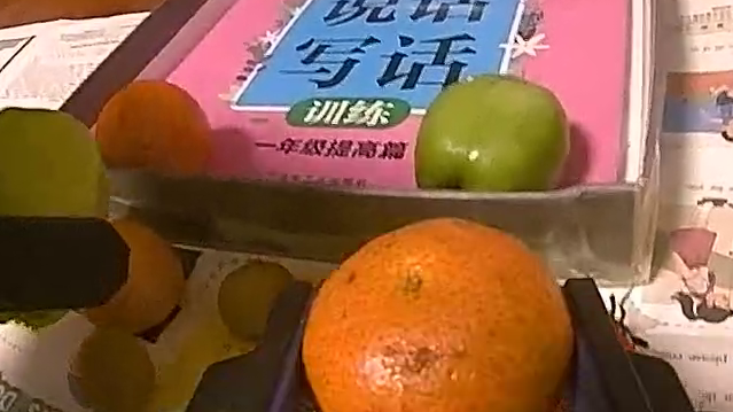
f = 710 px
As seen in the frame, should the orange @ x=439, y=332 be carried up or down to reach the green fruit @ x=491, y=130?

Up

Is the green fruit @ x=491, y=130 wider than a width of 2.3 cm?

Yes

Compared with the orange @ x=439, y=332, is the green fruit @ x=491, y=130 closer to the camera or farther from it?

Farther

